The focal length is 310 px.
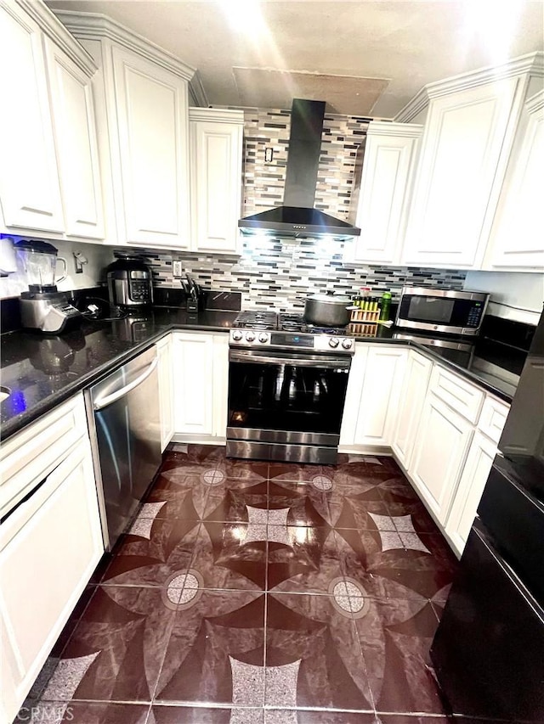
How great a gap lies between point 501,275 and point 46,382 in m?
2.68

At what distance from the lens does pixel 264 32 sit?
1492 mm

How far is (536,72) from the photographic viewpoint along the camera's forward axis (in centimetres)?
160

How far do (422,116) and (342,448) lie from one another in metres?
2.37

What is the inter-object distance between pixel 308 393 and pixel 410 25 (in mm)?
1952

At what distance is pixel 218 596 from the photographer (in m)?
1.30

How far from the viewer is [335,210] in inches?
95.9

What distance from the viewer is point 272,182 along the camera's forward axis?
2.37m

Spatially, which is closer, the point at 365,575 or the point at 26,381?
the point at 26,381

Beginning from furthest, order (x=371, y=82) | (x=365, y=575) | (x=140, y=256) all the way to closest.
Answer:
(x=140, y=256) → (x=371, y=82) → (x=365, y=575)

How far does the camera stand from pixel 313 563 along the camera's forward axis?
1480mm

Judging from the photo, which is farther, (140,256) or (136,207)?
(140,256)

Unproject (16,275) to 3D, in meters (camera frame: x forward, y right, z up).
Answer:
(1.51, -1.25, 0.43)

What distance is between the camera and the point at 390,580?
4.67 ft

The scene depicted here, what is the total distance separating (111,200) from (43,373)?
127 cm

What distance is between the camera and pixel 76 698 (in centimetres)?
98

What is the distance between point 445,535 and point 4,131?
2.62m

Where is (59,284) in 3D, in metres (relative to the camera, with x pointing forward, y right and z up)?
(1.84, -1.27, 0.46)

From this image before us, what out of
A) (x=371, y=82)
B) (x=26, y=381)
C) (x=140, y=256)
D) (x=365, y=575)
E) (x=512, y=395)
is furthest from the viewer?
(x=140, y=256)

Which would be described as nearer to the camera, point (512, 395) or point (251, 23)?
point (512, 395)

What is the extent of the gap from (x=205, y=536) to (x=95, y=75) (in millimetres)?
2496

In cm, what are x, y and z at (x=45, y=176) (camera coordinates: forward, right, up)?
(133, -98, 81)

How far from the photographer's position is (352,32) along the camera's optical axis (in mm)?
1449
